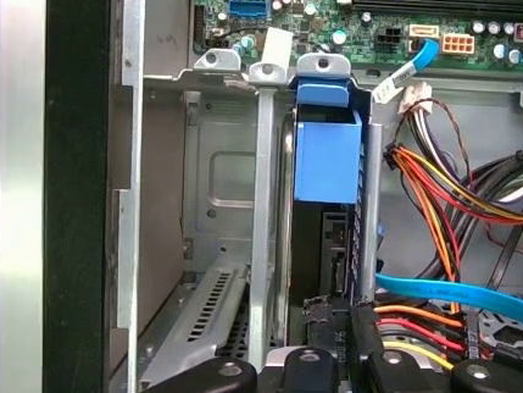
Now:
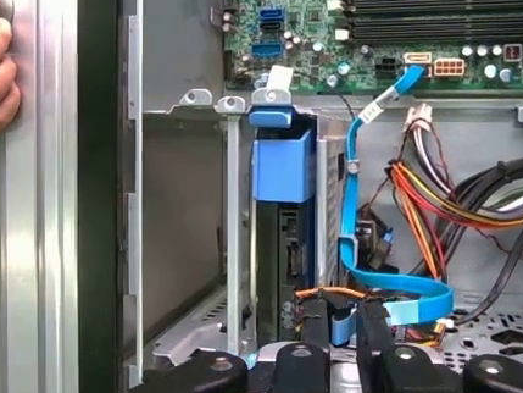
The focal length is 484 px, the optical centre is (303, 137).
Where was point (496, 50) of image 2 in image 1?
[508, 29]
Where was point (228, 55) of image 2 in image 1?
[198, 11]
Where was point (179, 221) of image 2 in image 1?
[149, 216]
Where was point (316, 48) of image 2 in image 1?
[308, 11]
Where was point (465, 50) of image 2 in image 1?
[476, 26]
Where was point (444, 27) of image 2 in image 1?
out of view
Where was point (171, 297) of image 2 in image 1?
[143, 313]
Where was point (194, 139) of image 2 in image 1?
[163, 113]
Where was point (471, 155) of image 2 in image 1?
[468, 141]
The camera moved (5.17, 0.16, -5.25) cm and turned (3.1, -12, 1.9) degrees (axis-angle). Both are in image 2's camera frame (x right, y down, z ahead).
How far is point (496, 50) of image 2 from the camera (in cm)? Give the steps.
In image 1: (508, 29)
Lens distortion: small
Without the rotation = (508, 29) rotated by (-3.1, 12, -1.9) degrees = (634, 36)
Parallax in x = 634 - 496 = 138 px
Pixels from centre = 634 - 303 = 331 px
Depth = (focal length * move right - pixels from centre * move ahead) / parallax = (484 * 5.17 - 331 * (-5.25)) / 138 = (2502.28 - (-1737.75)) / 138 = 4240.03 / 138 = 30.7 cm
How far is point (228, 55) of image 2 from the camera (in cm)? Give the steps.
In image 1: (198, 11)
Lens distortion: small
Without the rotation = (198, 11) rotated by (-3.1, 12, -1.9) degrees = (298, 43)
Parallax in x = 298 - 228 = 70 px
Pixels from centre = 298 - 303 = -5 px
Depth = (focal length * move right - pixels from centre * move ahead) / parallax = (484 * 5.17 - (-5) * (-5.25)) / 70 = (2502.28 - 26.25) / 70 = 2476.03 / 70 = 35.4 cm
